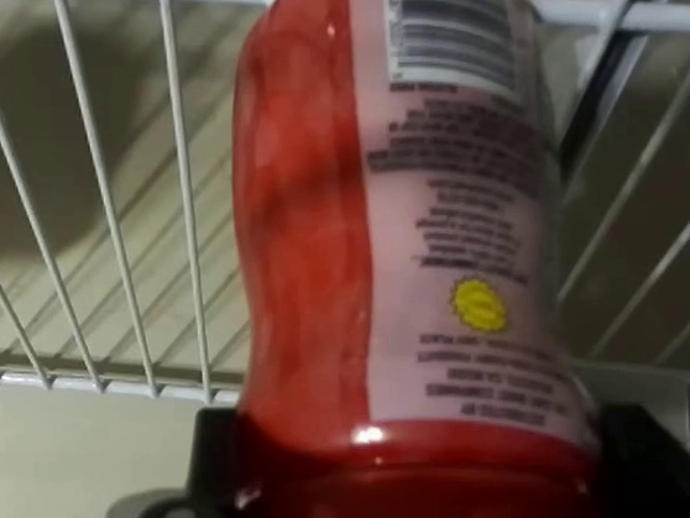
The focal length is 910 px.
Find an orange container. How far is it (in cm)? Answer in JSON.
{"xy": [307, 223], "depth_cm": 16.1}
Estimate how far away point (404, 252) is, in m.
0.15
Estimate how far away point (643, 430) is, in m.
0.15
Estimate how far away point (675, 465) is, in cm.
13.8
